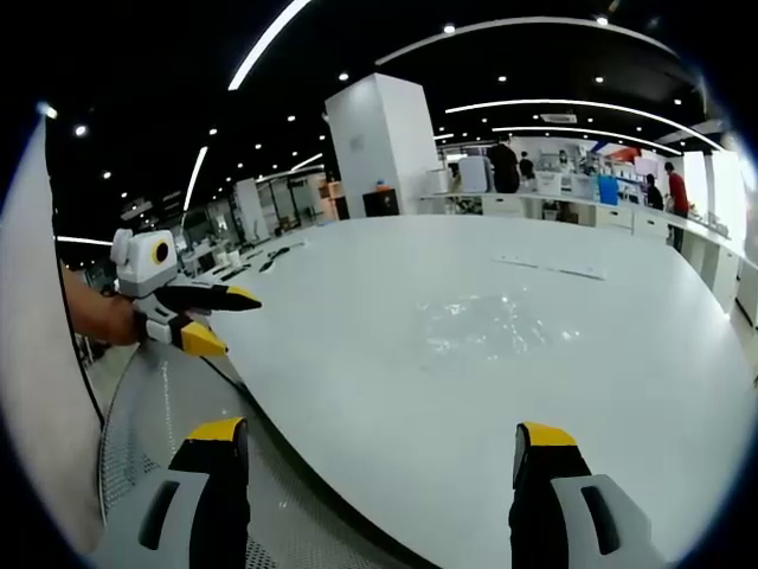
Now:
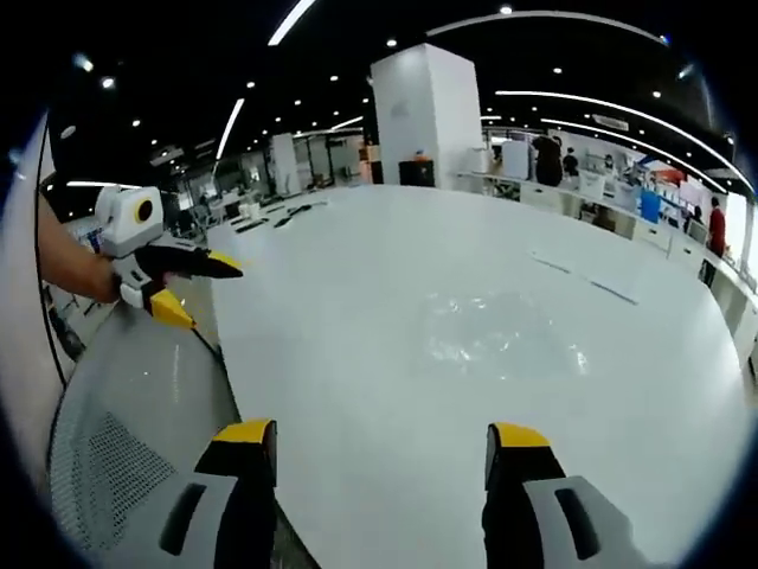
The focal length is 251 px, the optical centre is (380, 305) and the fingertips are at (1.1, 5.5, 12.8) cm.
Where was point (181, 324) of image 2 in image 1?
[213, 353]
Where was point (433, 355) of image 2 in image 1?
[430, 355]
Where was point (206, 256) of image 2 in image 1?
[225, 291]
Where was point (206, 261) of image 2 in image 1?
[226, 296]
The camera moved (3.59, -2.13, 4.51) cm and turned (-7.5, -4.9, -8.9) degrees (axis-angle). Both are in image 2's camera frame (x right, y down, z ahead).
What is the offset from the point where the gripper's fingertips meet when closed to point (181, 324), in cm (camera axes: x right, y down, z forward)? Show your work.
In image 1: (213, 353)
Lens distortion: too large to triangulate
Estimated depth ~ 16.7 cm
Right of the camera ~ -17.2 cm
Down from the camera ~ 1.7 cm
Offset = (right, down, depth) - fingertips = (-17.2, 1.7, 16.7) - (1.1, 5.5, 12.8) = (-18.3, -3.8, 3.9) cm
If I closed now, would that point be between the fingertips? no
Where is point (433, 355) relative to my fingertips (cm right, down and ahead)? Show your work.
In image 1: (430, 355)
Lens distortion: small
With the camera's turn undone = (430, 355) rotated by (7.5, 4.9, 8.9) degrees = (446, 331)
Shift in y = 331 - 355 = -24 px
Pixels from centre = 331 - 305 = 26 px
Depth = (focal length * move down - pixels from centre * move ahead) / shift = (251 * (-2.13) - 26 * 4.51) / (-24) = (-534.63 - 117.26) / (-24) = -651.89 / (-24) = 27.2 cm
Right of the camera ~ 5.9 cm
Down from the camera ~ 5.6 cm
Offset = (right, down, depth) - fingertips = (5.9, 5.6, 27.2) - (1.1, 5.5, 12.8) = (4.8, 0.1, 14.4) cm
If I closed now, would that point be between the fingertips? no
